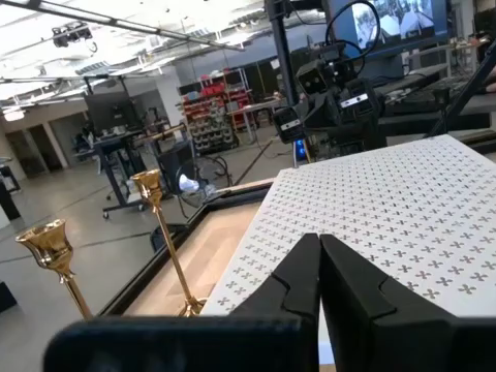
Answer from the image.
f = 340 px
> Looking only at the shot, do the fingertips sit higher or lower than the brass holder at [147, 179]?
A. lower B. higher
A. lower
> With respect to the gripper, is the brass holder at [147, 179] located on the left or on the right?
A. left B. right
A. left
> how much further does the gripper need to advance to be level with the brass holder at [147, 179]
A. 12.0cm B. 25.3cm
B. 25.3cm
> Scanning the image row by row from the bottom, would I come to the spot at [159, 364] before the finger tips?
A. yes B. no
A. yes
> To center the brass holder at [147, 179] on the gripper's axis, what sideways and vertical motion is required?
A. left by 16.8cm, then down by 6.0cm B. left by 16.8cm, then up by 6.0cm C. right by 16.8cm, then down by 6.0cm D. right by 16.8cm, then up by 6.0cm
A. left by 16.8cm, then down by 6.0cm
